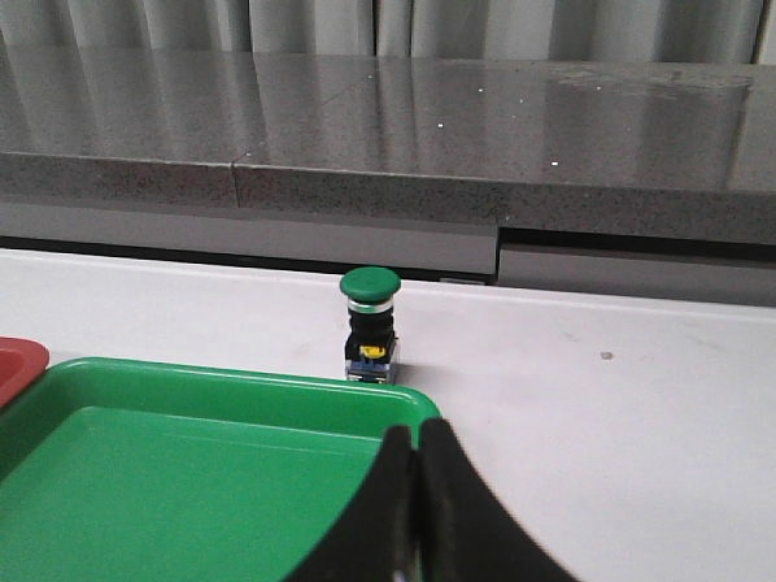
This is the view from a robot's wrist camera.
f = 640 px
Is the gripper more to the left than the green button located at x=369, y=325 is? Write 1 for yes and 0 for no.

0

Advance the TCP 20 cm along its approach direction: would it remain short of the green button located at x=369, y=325? Write 1 for yes and 0 for no.

1

